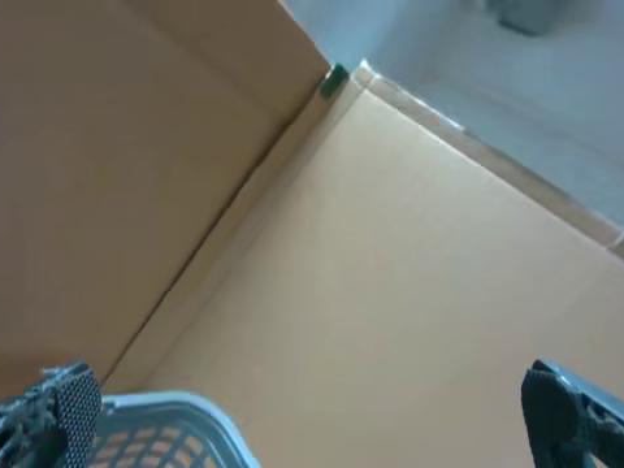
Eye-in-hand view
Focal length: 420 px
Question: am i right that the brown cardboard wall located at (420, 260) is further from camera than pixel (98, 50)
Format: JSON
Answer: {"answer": true}

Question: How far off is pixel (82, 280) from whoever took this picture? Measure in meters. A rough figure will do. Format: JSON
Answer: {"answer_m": 0.65}

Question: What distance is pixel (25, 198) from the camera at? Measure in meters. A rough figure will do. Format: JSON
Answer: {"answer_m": 0.52}

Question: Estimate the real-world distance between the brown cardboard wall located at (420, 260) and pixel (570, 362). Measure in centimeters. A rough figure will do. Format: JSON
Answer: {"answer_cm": 25}

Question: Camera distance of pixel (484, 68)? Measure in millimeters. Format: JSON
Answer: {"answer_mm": 2253}

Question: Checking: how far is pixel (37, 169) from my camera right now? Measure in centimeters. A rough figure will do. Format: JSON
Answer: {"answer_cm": 52}

